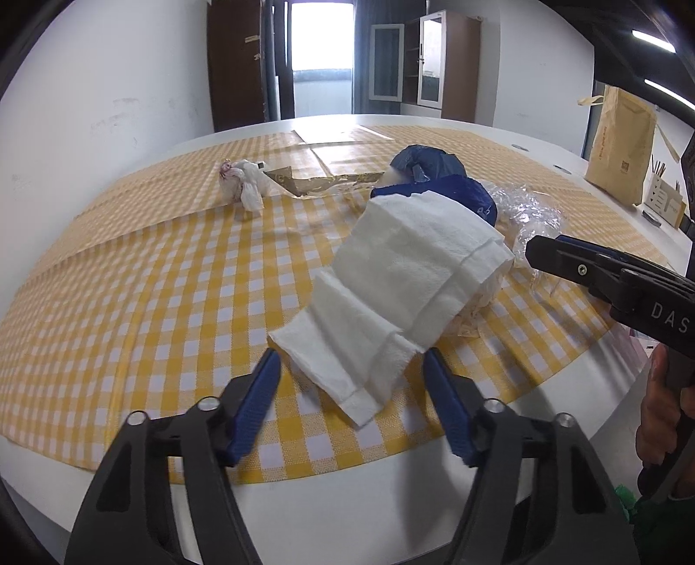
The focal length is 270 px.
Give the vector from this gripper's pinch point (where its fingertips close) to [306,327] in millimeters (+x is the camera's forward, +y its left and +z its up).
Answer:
(9, 23, 14)

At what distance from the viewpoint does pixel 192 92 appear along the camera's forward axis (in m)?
1.167

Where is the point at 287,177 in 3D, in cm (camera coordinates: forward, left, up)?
(20.4, 5.2, 9.2)

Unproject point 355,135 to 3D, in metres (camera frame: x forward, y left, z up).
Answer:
(0.556, -0.010, 0.359)

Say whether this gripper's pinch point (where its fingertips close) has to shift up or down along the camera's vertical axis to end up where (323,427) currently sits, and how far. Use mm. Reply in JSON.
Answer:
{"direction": "down", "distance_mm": 27}

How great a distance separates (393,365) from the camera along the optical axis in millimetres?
109

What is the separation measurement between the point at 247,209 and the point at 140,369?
179 millimetres

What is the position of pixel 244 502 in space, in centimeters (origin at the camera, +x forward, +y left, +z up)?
(7.7, 4.4, -8.8)

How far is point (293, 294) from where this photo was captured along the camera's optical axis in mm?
168

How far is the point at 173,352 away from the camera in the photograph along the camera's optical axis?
0.131 meters

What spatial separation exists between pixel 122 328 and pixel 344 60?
12.376ft

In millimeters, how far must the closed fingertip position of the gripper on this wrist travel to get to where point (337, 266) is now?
49

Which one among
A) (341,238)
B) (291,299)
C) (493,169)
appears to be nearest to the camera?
(291,299)

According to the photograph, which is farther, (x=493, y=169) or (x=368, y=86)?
(x=368, y=86)

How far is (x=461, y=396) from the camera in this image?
0.080m

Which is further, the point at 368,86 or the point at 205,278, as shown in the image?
the point at 368,86

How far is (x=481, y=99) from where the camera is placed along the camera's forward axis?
1.847 meters

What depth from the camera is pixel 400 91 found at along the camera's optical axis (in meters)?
2.472

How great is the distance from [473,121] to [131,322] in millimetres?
2894

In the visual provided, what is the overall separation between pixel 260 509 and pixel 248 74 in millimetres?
2466

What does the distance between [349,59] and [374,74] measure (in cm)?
48.7

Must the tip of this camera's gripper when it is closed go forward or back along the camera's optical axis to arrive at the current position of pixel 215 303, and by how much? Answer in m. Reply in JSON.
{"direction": "forward", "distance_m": 0.031}

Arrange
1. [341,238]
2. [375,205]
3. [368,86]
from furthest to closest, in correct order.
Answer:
[368,86], [341,238], [375,205]

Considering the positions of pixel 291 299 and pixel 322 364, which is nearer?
pixel 322 364

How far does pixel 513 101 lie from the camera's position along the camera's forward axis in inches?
66.16

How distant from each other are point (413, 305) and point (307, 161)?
1.194 ft

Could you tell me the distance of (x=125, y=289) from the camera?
0.171 m
